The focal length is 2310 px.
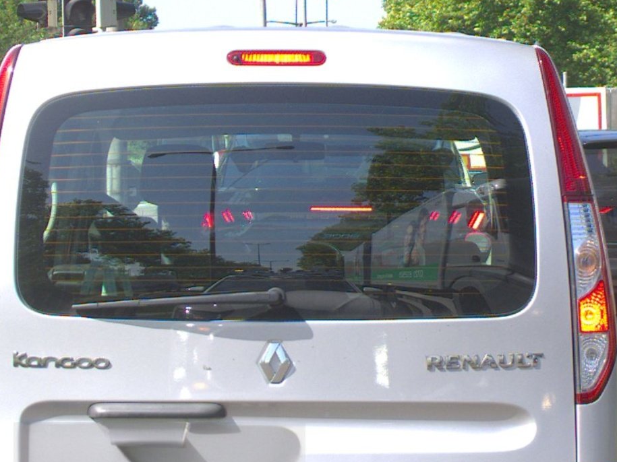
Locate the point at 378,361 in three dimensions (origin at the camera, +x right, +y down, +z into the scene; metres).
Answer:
(0.16, 0.30, 5.34)

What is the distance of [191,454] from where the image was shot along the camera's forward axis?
5397mm

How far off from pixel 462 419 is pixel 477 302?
27 centimetres

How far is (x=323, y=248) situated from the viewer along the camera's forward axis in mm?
5296

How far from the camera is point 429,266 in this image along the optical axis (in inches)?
249

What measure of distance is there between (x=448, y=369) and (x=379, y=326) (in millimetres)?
187

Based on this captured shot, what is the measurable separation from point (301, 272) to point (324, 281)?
0.67 metres

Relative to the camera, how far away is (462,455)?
5357 mm

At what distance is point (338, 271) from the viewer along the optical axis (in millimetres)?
5789

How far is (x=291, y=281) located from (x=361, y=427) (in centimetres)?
38

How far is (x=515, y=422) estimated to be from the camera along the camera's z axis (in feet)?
17.6

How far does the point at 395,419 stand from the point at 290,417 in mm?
244

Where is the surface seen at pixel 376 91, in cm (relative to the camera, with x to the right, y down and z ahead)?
(16, -32, 540)

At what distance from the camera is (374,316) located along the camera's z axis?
17.4ft

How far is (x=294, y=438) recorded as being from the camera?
17.6 feet

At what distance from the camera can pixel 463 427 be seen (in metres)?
5.37

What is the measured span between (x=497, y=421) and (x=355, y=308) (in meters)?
0.44

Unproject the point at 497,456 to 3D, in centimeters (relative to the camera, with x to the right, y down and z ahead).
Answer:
(44, 52, 539)
